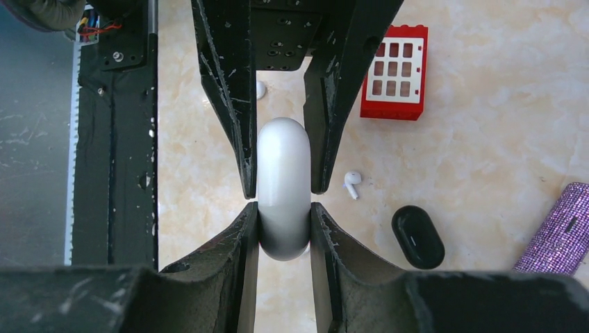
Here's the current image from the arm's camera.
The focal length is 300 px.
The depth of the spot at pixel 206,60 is 0.124 metres.
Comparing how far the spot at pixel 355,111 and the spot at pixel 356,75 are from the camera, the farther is the spot at pixel 355,111.
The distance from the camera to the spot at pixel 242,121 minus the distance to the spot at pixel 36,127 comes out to -0.287 metres.
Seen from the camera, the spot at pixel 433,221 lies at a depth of 0.320 metres.
